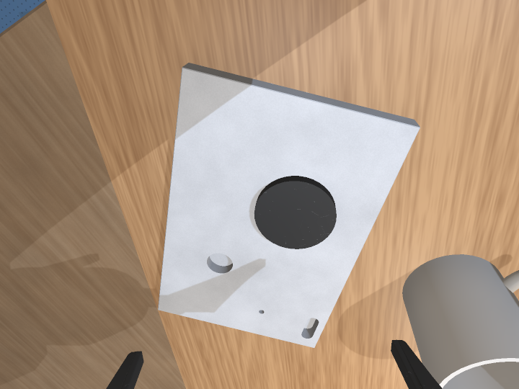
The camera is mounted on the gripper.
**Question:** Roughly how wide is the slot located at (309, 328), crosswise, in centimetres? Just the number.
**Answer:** 1.0

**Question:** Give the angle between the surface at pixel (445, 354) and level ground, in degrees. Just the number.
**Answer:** 90

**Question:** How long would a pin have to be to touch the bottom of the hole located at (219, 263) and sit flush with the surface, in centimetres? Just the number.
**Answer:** 0.8

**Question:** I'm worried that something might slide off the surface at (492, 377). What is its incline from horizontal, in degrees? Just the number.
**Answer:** 90

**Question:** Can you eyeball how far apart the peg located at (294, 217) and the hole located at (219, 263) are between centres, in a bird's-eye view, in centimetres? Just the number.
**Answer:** 7.6

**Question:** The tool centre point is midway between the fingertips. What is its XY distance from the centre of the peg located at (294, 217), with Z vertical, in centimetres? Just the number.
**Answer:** 1.0

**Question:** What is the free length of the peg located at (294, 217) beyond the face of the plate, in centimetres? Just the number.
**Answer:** 0.7

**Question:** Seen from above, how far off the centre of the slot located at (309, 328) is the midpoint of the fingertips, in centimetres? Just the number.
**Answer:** 12.5

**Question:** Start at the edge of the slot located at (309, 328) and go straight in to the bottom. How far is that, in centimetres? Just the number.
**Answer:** 1.0

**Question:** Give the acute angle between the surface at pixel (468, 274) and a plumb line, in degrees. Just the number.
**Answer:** 0

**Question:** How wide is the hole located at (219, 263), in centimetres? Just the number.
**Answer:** 2.0

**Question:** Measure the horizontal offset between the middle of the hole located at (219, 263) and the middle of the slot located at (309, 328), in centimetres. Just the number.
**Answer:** 9.8

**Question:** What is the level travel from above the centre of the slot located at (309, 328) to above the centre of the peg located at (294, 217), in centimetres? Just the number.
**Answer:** 11.8

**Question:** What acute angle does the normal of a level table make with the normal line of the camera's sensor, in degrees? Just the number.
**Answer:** 31

